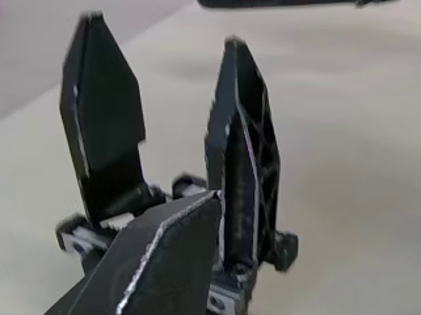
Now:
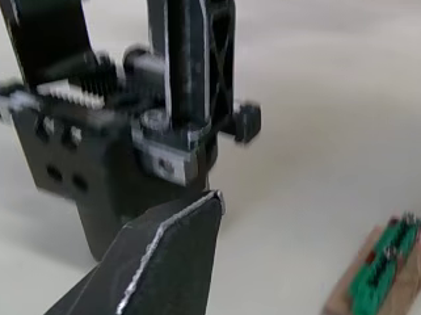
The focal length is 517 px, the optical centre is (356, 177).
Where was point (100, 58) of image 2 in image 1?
[152, 190]
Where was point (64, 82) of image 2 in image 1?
[121, 216]
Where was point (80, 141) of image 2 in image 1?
hidden
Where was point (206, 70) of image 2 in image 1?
[255, 221]
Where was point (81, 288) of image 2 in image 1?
on the gripper
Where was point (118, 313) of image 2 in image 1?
on the gripper
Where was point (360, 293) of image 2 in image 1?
out of view
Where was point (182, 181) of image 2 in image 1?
out of view
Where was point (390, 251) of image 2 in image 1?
out of view
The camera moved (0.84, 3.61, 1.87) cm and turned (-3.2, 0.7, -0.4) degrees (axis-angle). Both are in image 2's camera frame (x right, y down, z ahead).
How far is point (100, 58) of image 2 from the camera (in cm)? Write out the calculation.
Same point in image 1: (152, 190)
Lens distortion: small
Without the rotation = (152, 190) rotated by (3.2, -0.7, 0.4) degrees = (145, 160)
Shift in y = 160 - 58 = 102 px
Pixels from centre = 160 - 177 = -17 px
Depth = (focal length × move down - pixels from centre × move ahead) / shift = (517 × 3.61 - (-17) × 1.87) / 102 = (1866.37 - (-31.79)) / 102 = 1898.16 / 102 = 18.6 cm
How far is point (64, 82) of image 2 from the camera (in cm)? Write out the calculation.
Same point in image 1: (121, 216)
Lens distortion: small
Without the rotation = (121, 216) rotated by (3.2, -0.7, 0.4) degrees = (114, 186)
Shift in y = 186 - 82 = 104 px
Pixels from centre = 186 - 177 = 9 px
Depth = (focal length × move down - pixels from centre × move ahead) / shift = (517 × 3.61 - 9 × 1.87) / 104 = (1866.37 - 16.83) / 104 = 1849.54 / 104 = 17.8 cm
